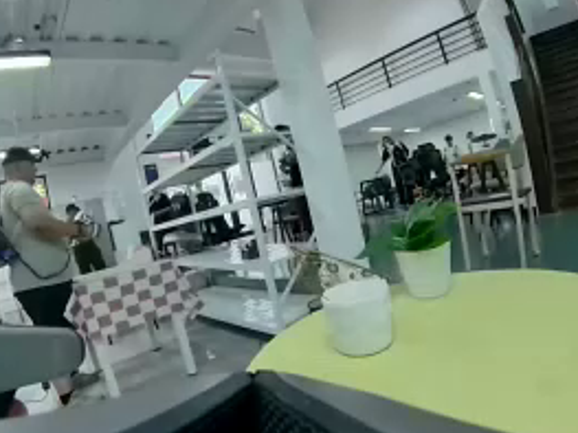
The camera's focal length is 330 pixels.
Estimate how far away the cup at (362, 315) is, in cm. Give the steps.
Physical size ≈ 9.2 cm
Opposite edges: (326, 322), (391, 311)
Apparent size = √((391 − 326)² + (322 − 311)²) = 66 px
Depth = focal length × physical size ÷ apparent size = 330 × 9.2 ÷ 66 = 46.0 cm
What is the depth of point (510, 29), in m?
3.31
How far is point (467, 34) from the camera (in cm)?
501.0
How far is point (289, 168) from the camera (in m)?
3.72
